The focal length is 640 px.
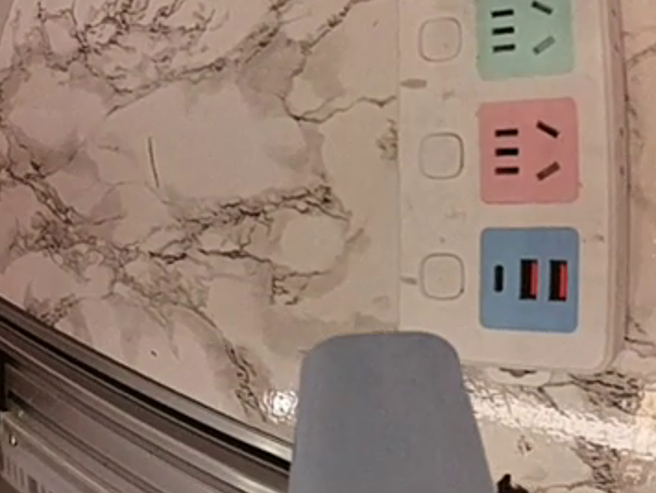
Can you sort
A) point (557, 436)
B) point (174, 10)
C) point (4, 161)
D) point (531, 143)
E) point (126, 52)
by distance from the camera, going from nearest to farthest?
1. point (531, 143)
2. point (557, 436)
3. point (174, 10)
4. point (126, 52)
5. point (4, 161)

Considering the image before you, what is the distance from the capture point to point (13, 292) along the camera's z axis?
0.443 metres

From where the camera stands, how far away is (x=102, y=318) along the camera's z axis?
1.240 feet

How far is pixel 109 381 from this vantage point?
378 mm

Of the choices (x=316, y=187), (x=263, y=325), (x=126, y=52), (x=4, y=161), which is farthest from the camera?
(x=4, y=161)

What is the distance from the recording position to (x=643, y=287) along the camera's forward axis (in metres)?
0.206

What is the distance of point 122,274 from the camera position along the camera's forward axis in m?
0.363

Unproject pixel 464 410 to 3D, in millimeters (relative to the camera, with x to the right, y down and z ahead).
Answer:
(19, 23, 85)

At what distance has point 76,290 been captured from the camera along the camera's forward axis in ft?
1.289

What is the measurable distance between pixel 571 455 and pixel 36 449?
1.277 feet

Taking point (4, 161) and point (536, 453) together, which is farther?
point (4, 161)

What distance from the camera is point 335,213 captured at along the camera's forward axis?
27.8cm

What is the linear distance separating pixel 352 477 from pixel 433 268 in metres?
0.152

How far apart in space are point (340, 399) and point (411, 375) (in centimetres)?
1.1

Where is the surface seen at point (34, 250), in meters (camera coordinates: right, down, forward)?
(-0.209, 0.004, 0.423)

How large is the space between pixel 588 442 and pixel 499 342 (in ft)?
0.193

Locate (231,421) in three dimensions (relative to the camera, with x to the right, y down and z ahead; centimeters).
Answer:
(-5.0, 9.0, 31.9)

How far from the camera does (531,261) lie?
0.201m

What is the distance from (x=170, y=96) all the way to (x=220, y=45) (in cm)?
4.3

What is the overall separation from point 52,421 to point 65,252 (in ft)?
0.418

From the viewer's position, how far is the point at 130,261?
14.14 inches

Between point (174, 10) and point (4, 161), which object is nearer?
point (174, 10)

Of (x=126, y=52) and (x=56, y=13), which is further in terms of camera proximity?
(x=56, y=13)
